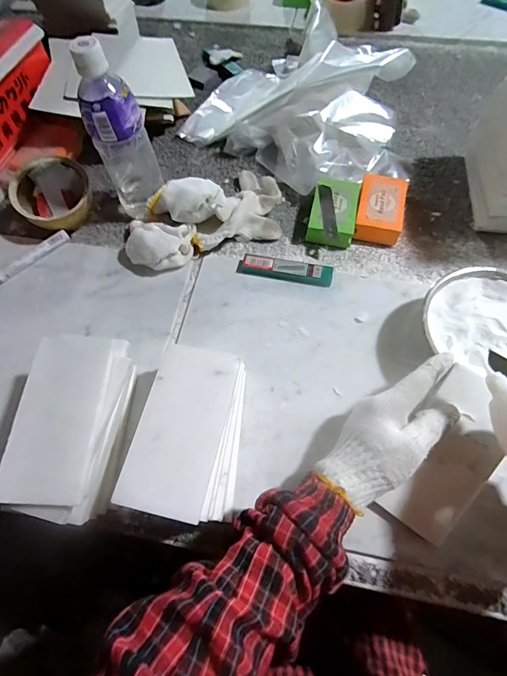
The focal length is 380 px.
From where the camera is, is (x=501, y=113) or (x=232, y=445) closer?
(x=232, y=445)

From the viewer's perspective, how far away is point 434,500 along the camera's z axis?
0.342m

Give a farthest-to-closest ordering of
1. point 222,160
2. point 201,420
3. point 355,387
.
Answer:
point 222,160 → point 355,387 → point 201,420

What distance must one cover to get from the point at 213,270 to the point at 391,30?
2.026 feet

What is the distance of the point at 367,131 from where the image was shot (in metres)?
0.537

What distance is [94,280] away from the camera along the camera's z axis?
48.0cm

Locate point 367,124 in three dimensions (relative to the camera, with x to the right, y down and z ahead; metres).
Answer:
(0.161, -0.302, 0.534)

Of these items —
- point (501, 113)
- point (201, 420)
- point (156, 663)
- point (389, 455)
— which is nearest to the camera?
point (156, 663)

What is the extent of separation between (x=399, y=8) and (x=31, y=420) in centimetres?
86.6

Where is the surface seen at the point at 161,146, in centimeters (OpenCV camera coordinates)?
(-14.6, -30.3, 59.9)

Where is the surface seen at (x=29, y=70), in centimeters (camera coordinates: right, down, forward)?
(-31.7, -37.9, 53.5)

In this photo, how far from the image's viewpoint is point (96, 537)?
1.200 metres

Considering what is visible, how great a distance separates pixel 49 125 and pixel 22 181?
0.136 m

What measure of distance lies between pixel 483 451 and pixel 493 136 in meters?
0.400

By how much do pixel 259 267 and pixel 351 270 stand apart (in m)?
0.119

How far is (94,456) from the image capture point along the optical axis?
1.111ft

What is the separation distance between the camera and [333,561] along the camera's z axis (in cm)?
28.1

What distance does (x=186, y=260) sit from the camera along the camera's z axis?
485 mm

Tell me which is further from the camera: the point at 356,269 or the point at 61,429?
the point at 356,269

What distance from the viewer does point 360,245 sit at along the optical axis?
1.668 ft

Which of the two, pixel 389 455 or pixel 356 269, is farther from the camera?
pixel 356 269

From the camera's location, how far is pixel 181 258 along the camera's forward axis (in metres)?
0.477

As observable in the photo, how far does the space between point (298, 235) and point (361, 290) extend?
120 mm
